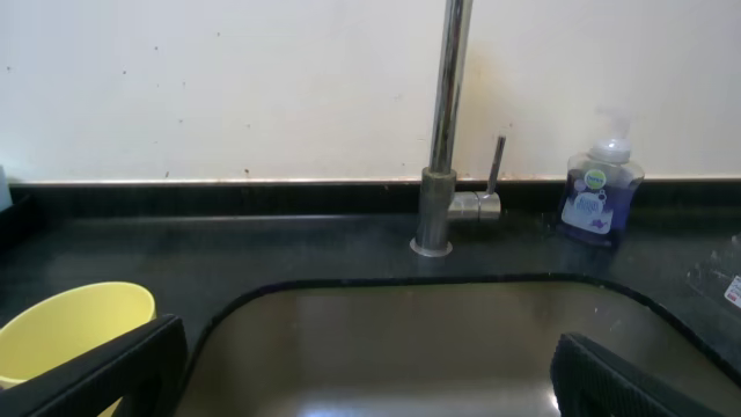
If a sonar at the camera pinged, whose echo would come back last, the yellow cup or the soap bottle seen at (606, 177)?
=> The soap bottle.
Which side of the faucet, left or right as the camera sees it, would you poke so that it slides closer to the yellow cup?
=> Right.
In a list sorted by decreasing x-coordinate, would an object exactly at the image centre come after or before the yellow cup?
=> Before.
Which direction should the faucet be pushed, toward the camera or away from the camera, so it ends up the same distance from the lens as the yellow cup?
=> Toward the camera.
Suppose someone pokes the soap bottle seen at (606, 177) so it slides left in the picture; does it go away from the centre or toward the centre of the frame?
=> Toward the centre.
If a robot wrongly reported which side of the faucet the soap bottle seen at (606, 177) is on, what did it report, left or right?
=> Left.
